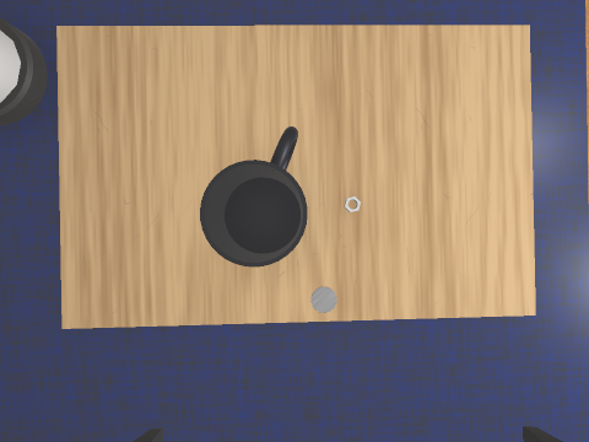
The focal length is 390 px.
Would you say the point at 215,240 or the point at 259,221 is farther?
the point at 259,221

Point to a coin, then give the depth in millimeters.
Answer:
[324,300], 356 millimeters

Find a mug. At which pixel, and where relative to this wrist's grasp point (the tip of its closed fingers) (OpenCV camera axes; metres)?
[255, 209], offset (-0.048, -0.071, 0.241)

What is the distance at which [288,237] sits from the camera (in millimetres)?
354

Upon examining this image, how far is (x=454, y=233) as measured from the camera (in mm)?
358

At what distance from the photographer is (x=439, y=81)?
0.359m

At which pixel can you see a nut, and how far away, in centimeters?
(356,208), 35.1 centimeters

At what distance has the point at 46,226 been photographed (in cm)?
36.0

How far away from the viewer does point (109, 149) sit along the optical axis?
14.07 inches

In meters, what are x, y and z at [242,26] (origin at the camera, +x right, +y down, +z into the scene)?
(-0.047, -0.176, 0.358)

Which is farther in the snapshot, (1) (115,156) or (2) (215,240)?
(1) (115,156)

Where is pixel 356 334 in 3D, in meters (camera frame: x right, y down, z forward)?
(0.057, 0.104, 0.360)

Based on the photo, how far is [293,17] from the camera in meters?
0.361

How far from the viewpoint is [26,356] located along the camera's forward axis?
14.13 inches

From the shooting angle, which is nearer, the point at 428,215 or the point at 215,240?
the point at 215,240

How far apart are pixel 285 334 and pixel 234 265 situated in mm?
78

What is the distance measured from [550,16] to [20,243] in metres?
0.528

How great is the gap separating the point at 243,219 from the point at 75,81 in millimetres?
193

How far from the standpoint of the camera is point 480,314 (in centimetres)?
35.8

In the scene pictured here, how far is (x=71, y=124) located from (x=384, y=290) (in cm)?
31.7
